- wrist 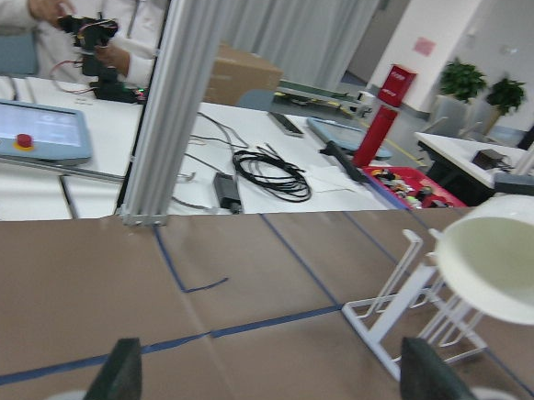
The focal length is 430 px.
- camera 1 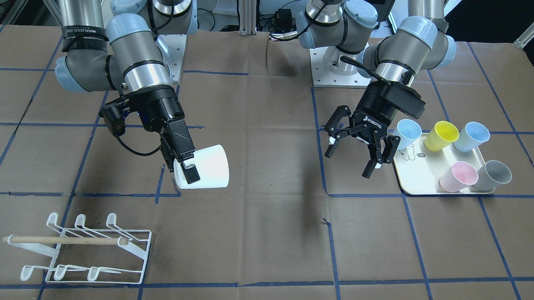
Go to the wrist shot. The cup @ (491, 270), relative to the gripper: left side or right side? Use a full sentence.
To grasp the cup @ (491, 270), the jaws have to slide right.

